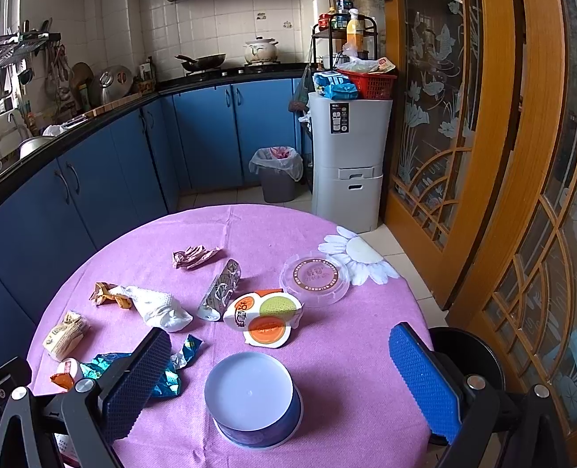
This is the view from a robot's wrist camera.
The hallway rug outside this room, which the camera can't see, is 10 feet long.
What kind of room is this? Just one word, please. Kitchen
Guess how far the spot at <180, 323> is from the lens. Use cm. In this image, the depth of the spot at <180, 323> is roughly 27.9 centimeters.
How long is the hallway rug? The hallway rug is 10 feet long.
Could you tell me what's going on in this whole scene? A gripper with blue pads reaches over a rounded purple surface scattered with crumpled wrappers, a white tissue-like piece, a clear round lid and a blue cylindrical container. Behind it are blue cabinets with a dark countertop, a pan and a pot by the tiled wall, and a small lined bin on the floor. On the right, wood-framed glass doors with leaf patterns stand open.
Determine whether the blue cup near <255, 401> is positioned at a distance of less than 40 centimeters from the camera. yes
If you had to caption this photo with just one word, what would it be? Clutter
